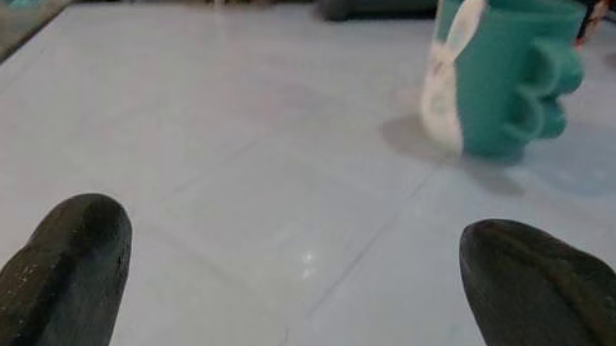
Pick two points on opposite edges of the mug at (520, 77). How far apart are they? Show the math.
Real size ≈ 8.3 cm
Edge pixels: (429, 61), (576, 87)
Size in the image = √((576 − 429)² + (87 − 61)²) = 149 px
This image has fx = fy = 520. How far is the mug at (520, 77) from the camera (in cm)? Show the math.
Depth = focal length × real size / size in the image = 520 × 8.3 / 149 = 29.0 cm
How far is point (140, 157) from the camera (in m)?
0.324
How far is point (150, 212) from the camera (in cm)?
27.3
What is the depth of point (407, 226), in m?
0.269
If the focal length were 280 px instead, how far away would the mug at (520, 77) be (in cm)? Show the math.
Depth = focal length × real size / size in the image = 280 × 8.3 / 149 = 15.6 cm
